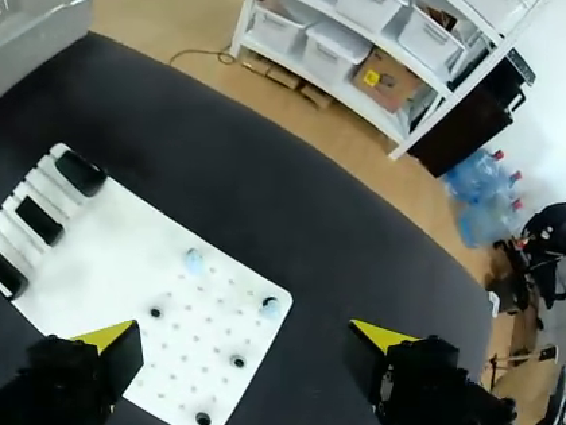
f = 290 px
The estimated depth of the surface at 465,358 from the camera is 0.32 m.
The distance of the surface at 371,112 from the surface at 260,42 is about 0.75 m.
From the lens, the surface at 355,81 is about 1.51 m away.
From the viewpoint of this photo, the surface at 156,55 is 1.36 m away.
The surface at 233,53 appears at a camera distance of 1.53 m.
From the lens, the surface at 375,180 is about 1.49 m away.
